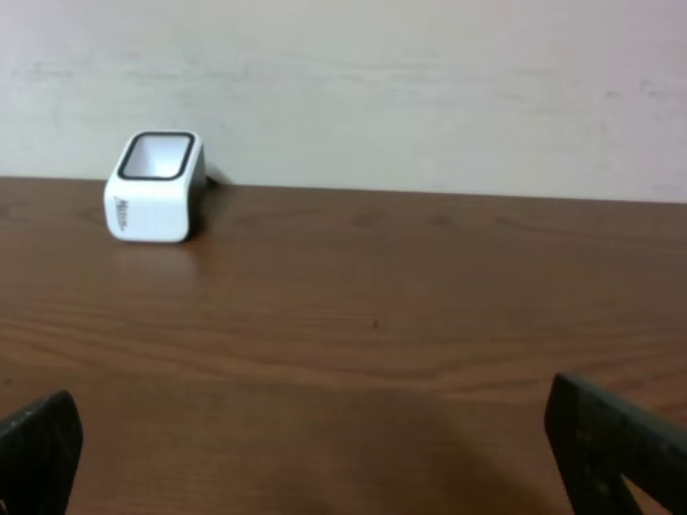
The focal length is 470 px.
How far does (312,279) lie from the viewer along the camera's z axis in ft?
1.39

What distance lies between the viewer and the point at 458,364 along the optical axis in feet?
1.11

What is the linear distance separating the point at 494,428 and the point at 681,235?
367 millimetres

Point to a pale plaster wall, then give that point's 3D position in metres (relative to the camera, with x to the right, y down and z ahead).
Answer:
(422, 86), at (0.088, -0.192, 0.528)

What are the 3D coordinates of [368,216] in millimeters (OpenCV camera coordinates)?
(27, -46, 533)

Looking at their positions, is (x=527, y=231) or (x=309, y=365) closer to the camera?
(x=309, y=365)

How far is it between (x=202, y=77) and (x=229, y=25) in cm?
6.8

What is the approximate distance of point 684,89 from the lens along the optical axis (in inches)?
20.49

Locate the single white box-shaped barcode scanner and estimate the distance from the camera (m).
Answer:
(153, 186), 0.445 m

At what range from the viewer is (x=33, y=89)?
54.6 centimetres

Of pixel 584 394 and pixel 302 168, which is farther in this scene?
pixel 302 168

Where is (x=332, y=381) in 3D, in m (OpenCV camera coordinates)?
(-0.008, 0.085, 0.320)

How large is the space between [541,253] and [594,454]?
41.9 cm

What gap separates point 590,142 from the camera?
554 mm

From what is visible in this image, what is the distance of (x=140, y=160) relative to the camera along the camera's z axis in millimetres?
477

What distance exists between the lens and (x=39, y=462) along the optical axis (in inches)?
3.03

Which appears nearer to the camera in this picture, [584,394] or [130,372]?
[584,394]

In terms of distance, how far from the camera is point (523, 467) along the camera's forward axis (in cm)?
27.1

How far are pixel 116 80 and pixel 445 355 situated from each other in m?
0.49
